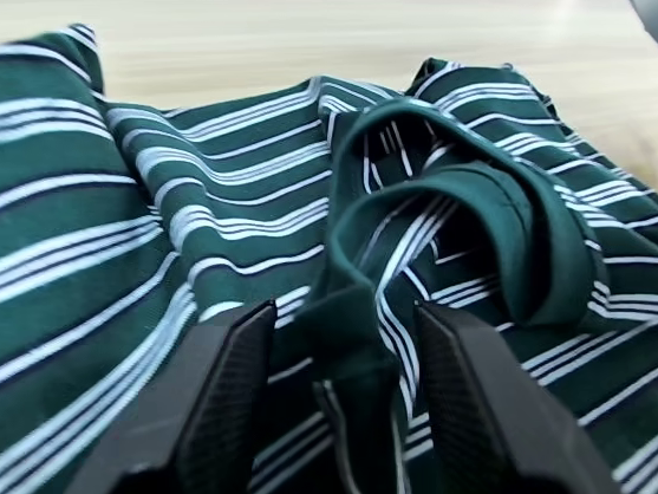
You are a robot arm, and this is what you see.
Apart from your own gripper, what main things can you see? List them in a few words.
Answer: striped green garment, pale wood-look surface
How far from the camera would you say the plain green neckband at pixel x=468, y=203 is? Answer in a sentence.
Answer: I'd estimate 5.0 in.
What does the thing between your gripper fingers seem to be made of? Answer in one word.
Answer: fabric
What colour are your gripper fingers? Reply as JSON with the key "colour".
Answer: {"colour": "black"}
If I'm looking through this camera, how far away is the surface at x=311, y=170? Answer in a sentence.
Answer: It's roughly 6.7 in from the lens.
